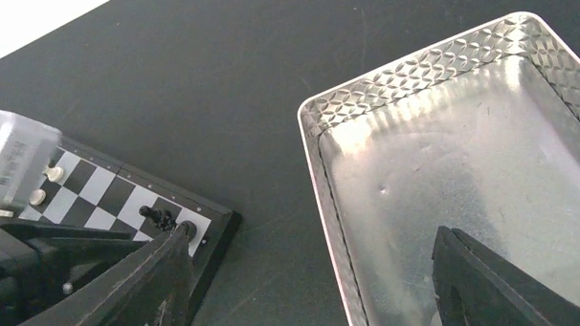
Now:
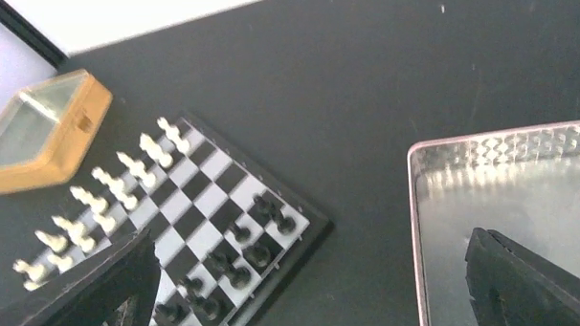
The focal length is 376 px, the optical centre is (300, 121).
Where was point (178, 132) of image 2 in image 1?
[49, 161]
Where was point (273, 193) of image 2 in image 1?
[166, 200]
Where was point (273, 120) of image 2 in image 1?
[156, 118]
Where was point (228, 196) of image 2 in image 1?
[115, 217]
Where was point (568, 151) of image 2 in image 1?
[461, 68]
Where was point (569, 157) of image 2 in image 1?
[464, 74]
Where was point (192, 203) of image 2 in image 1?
hidden
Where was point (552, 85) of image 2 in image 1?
[434, 7]
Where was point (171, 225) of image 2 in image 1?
hidden
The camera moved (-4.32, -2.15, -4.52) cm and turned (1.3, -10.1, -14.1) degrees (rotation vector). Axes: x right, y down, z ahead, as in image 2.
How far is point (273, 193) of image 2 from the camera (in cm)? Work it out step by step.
Match in image 1: (166, 200)
Lens distortion: small
Corrected for the turn = (166, 200) rotated by (-1.3, 10.1, 14.1) degrees = (221, 179)
Shift in x = 221 - 273 = -52 px
Pixels from centre = 221 - 300 = -79 px
Depth = (focal length × move right - pixels from centre × move ahead) / shift = (376 × (-4.32) - (-79) × (-4.52)) / (-52) = (-1624.32 - 357.08) / (-52) = -1981.4 / (-52) = 38.1 cm
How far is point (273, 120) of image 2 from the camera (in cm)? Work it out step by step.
Match in image 1: (156, 118)
Lens distortion: small
Corrected for the turn = (156, 118) rotated by (-1.3, 10.1, 14.1) degrees = (231, 101)
Shift in x = 231 - 273 = -42 px
Pixels from centre = 231 - 300 = -69 px
Depth = (focal length × move right - pixels from centre × move ahead) / shift = (376 × (-4.32) - (-69) × (-4.52)) / (-42) = (-1624.32 - 311.88) / (-42) = -1936.2 / (-42) = 46.1 cm
